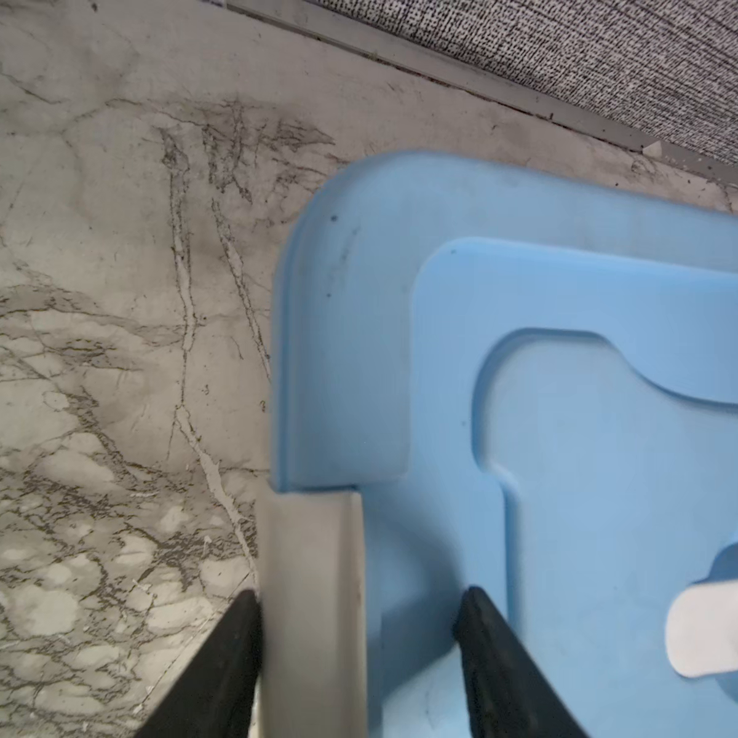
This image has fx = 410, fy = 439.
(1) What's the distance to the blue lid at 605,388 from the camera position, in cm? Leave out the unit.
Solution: 11.1
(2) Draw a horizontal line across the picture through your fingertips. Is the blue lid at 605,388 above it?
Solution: yes
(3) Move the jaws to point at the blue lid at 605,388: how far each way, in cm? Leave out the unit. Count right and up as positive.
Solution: [6.8, 3.6]
